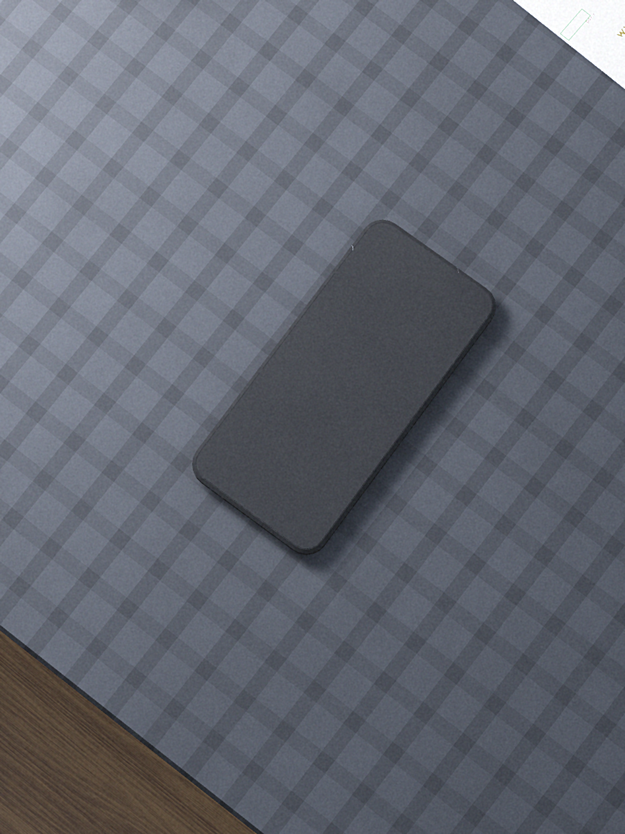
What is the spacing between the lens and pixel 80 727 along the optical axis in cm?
174.3

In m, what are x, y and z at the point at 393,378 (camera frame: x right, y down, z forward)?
(0.036, -0.017, 1.042)

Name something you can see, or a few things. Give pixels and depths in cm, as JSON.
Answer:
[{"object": "phone", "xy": [343, 387], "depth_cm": 104.2}]

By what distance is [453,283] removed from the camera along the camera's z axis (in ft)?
3.443

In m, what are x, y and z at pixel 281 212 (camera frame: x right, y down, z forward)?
(-0.014, -0.092, 1.065)

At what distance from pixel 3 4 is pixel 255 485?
0.836 feet

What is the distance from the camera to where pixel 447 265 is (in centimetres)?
105.1

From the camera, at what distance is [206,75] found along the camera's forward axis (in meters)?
1.077

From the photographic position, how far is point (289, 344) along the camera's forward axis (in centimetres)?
104.6

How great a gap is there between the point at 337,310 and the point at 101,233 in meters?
0.114

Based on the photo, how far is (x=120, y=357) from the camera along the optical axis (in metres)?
1.054

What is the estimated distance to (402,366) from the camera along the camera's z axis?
104.3 centimetres

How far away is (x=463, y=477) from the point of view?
1.042m

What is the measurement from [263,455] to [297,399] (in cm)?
2.9

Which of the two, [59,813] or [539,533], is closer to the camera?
[539,533]

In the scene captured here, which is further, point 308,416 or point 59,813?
point 59,813

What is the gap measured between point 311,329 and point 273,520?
0.087 m
